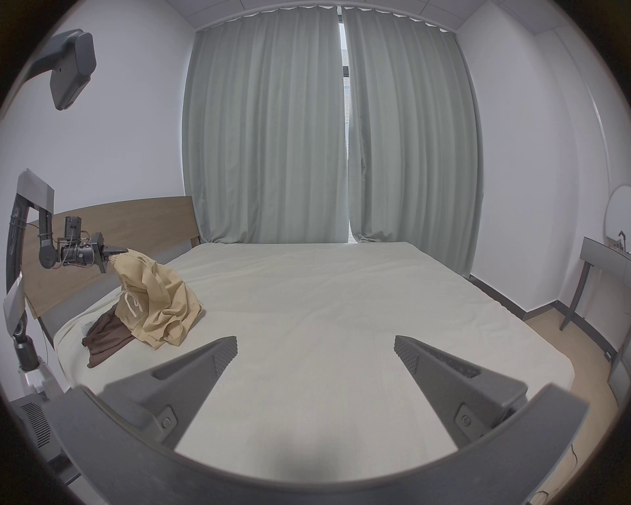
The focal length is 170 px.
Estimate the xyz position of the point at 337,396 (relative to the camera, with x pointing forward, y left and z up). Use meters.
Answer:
(0.280, -0.043, -0.290)

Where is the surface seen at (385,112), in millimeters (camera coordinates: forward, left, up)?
(1070, -557, 1122)

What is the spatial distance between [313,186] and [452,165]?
125.5 cm

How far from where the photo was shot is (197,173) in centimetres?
129.0

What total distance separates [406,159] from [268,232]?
1361 millimetres

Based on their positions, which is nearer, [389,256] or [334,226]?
[389,256]

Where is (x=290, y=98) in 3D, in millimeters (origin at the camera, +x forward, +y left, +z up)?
(1078, 204, 1251)

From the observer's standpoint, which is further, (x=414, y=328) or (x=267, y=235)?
(x=267, y=235)

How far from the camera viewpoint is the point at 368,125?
1128 millimetres

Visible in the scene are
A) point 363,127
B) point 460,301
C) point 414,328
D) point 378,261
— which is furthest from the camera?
point 363,127

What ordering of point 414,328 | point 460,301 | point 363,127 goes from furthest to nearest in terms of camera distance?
1. point 363,127
2. point 460,301
3. point 414,328

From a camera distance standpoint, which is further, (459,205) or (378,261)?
(459,205)

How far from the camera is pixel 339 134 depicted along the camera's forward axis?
3.904 ft

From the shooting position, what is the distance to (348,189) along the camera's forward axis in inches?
52.53

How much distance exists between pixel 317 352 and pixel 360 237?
119.5 centimetres

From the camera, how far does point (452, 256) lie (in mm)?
1406

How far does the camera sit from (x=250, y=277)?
830 mm

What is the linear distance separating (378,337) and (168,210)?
1.60 meters

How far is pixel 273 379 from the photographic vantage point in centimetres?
32.3

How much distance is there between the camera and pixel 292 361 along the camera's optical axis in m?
0.37

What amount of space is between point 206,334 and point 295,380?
0.32m

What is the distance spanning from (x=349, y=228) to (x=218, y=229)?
120.7cm

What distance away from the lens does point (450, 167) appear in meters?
1.16
